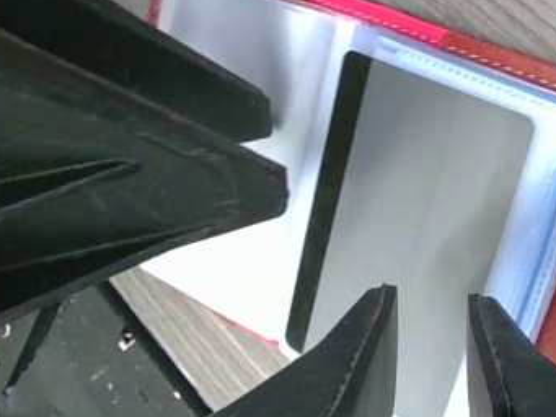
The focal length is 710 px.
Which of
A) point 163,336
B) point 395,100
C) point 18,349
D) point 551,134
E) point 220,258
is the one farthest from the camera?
point 18,349

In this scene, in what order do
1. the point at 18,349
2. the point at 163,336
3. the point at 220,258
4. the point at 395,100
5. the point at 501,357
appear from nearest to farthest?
1. the point at 501,357
2. the point at 395,100
3. the point at 220,258
4. the point at 163,336
5. the point at 18,349

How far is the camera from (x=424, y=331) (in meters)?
0.17

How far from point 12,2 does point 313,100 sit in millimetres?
70

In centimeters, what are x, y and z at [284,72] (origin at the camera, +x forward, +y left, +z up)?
(19.6, -0.3, 3.7)

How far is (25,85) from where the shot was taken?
14.2 centimetres

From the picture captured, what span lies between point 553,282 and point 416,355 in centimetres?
4.3

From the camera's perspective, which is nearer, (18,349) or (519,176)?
(519,176)

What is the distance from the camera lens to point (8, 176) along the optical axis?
0.508 feet

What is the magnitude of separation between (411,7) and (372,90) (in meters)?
0.02

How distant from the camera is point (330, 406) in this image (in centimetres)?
8.6

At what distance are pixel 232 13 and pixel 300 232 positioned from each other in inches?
2.56

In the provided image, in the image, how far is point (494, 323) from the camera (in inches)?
4.52

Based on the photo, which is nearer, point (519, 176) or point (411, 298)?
point (519, 176)

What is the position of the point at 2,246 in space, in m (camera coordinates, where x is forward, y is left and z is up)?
(0.163, 0.056, -0.008)

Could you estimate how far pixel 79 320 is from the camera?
0.29 meters

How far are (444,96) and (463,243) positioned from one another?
0.04 m

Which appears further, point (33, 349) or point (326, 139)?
point (33, 349)

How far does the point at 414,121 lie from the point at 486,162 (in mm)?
21

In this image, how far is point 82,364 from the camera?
0.29m

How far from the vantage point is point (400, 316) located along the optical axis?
0.587 feet

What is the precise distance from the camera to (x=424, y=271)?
17.1 cm

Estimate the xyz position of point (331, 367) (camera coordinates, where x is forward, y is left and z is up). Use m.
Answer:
(0.100, -0.008, -0.023)
